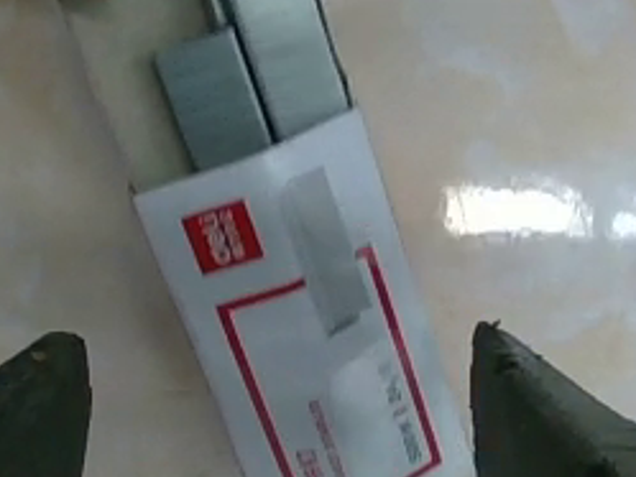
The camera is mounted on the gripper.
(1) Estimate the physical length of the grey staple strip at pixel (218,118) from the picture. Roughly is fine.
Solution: 2 cm
